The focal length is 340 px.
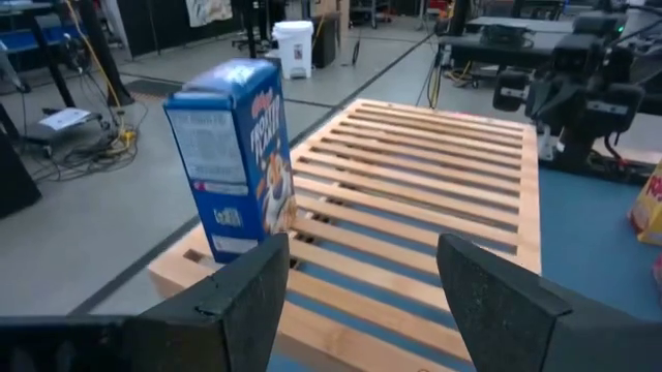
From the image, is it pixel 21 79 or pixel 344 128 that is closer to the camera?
pixel 344 128

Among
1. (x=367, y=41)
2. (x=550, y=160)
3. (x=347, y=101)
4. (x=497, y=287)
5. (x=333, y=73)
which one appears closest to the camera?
(x=497, y=287)

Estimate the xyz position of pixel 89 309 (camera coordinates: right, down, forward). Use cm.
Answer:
(-106.1, 52.2, 143.8)

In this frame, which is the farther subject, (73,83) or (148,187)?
(73,83)

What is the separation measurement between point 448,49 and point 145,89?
12.336ft

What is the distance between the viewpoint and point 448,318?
0.214m

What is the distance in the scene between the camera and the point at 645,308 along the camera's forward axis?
399 mm

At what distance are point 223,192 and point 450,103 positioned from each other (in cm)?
321.8

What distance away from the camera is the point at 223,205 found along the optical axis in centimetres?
20.2

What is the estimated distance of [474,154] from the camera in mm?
374

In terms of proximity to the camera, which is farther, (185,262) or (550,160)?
(550,160)

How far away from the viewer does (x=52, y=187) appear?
87.21 inches

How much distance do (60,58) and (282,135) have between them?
408.6 cm

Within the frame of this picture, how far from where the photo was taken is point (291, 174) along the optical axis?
0.259 meters

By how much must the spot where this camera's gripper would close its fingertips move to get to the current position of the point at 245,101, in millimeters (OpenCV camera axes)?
(-57, -65, 68)

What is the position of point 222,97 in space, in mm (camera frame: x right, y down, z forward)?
(-55, -46, 166)

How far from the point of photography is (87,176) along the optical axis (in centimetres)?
233.2

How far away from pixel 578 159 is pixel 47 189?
283.5cm

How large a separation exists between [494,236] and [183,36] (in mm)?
5915

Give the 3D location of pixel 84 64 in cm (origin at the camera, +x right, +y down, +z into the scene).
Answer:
(-247.7, -123.9, 328.7)

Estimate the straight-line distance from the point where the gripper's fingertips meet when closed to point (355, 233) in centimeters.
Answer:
15.5

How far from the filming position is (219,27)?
5.610 metres

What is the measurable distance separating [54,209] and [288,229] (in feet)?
7.979

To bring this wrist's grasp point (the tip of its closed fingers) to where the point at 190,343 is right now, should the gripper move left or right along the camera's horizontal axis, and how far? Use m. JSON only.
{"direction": "left", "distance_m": 0.031}

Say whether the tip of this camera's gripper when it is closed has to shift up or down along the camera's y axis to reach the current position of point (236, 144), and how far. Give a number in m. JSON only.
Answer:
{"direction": "up", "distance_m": 0.043}

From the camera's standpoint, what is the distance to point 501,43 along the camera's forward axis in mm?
999

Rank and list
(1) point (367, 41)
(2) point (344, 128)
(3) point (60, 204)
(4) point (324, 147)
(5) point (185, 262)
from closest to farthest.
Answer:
(5) point (185, 262) < (4) point (324, 147) < (2) point (344, 128) < (3) point (60, 204) < (1) point (367, 41)
